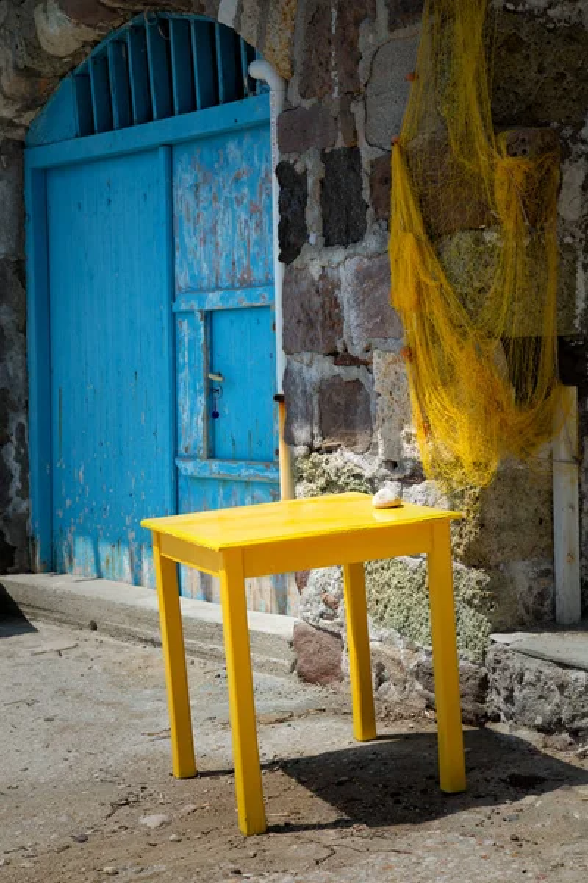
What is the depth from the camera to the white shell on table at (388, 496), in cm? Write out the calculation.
Edge pixels: (372, 499), (401, 499)
True size across the line of sight ≈ 8.0 cm
Apparent size = 401 - 372 = 29 px
Focal length ≈ 1350 px
Depth = focal length · true size / apparent size = 1350 · 8.0 / 29 = 372.4 cm
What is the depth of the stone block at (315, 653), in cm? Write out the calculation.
Edge pixels: (314, 627), (314, 685)
True size across the line of sight ≈ 20.0 cm
Apparent size = 685 - 627 = 58 px
Depth = focal length · true size / apparent size = 1350 · 20.0 / 58 = 465.5 cm
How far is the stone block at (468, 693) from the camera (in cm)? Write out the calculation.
Edge pixels: (414, 688), (487, 688)
True size across the line of sight ≈ 21.9 cm
Apparent size = 487 - 414 = 73 px
Depth = focal length · true size / apparent size = 1350 · 21.9 / 73 = 405.0 cm
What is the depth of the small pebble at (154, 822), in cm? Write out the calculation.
Edge pixels: (139, 822), (170, 821)
True size across the line of sight ≈ 7.9 cm
Apparent size = √((170 - 139)² + (822 - 821)²) = 31 px
Depth = focal length · true size / apparent size = 1350 · 7.9 / 31 = 344.0 cm
